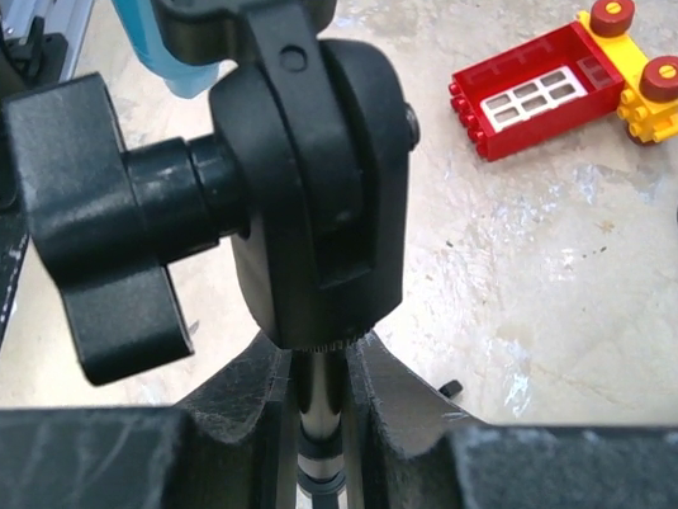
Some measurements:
more remote of the surface at <237, 342> and the surface at <298, 69>:
surface at <237, 342>
the surface at <526, 298> to the surface at <369, 150> straight line (cm):
29.2
the surface at <369, 150> depth (cm):
8.3
which farther the surface at <81, 100> vs the surface at <41, 335>:
surface at <41, 335>
distance the surface at <27, 311> to the surface at <81, 100> (cm):
36.2
the surface at <27, 311> depth estimate (cm):
39.0
the surface at <526, 298> depth estimate (cm):
34.9
